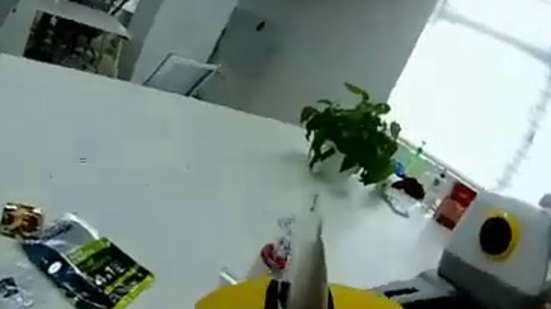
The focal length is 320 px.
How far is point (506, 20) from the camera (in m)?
2.091
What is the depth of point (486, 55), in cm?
219.3
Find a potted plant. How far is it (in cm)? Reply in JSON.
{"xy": [357, 131], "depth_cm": 104.5}
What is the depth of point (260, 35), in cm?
353.6
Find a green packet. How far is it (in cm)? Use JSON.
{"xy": [95, 275], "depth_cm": 30.3}
